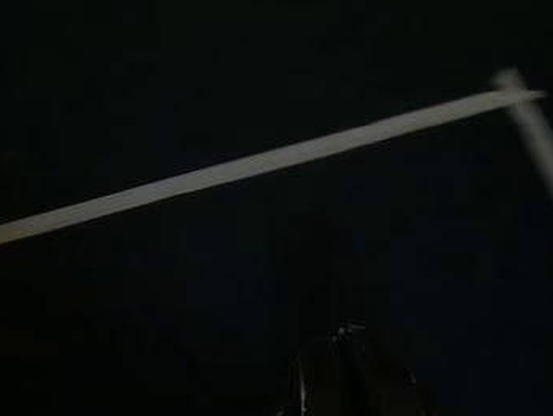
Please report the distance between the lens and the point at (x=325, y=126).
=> It's roughly 847 mm from the lens.
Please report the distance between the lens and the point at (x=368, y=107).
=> It's roughly 853 mm from the lens.
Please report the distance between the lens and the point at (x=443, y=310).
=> It's roughly 709 mm from the lens.
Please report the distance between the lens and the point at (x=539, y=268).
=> It's roughly 719 mm from the lens.
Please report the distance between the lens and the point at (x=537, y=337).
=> It's roughly 682 mm from the lens.
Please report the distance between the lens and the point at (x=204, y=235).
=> It's roughly 791 mm from the lens.
